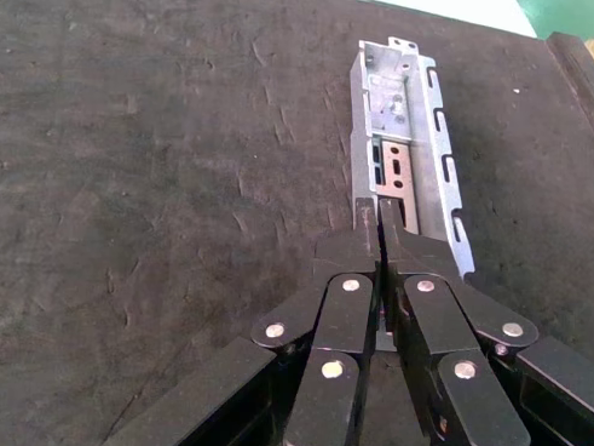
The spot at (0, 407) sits 6 in from the camera.
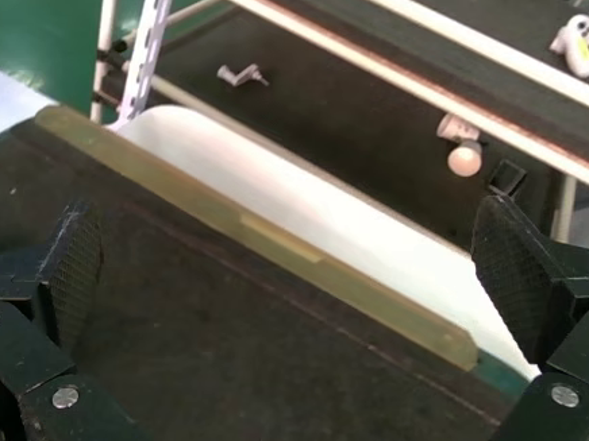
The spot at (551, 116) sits 37 in from the camera.
